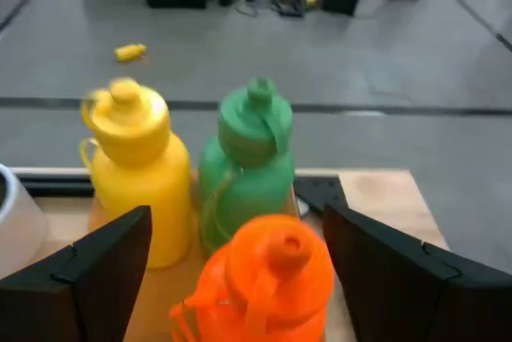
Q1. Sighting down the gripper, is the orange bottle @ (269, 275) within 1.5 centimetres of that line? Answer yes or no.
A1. no

